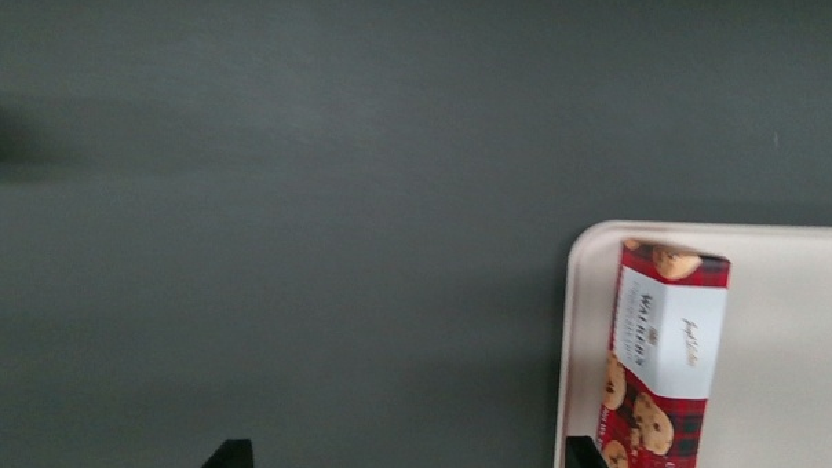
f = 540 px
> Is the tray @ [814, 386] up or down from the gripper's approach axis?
It's down in the gripper's frame.
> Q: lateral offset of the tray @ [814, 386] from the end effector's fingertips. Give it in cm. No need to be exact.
My estimate is 30 centimetres to the right.
